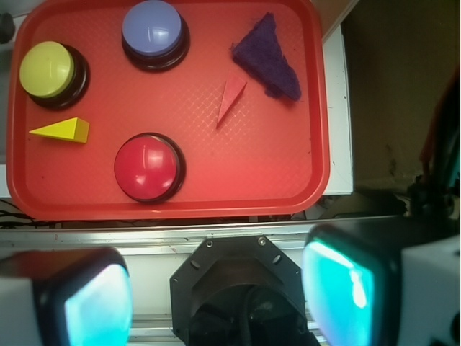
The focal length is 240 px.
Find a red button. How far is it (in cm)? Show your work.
Pixel: (148, 166)
Edge pixels: (148, 133), (148, 203)
Apparent span = 203 - 133 = 70 px
Real span ≈ 8.0 cm
Depth = focal length · real span / apparent span = 240 · 8.0 / 70 = 27.4 cm
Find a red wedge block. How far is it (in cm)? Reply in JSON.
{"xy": [230, 99], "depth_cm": 27.7}
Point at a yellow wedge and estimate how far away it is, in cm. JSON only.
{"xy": [61, 130], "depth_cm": 26.6}
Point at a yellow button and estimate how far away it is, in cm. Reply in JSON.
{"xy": [50, 70], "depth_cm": 26.2}
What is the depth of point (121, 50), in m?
0.294
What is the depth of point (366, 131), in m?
0.311
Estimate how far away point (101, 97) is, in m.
0.291
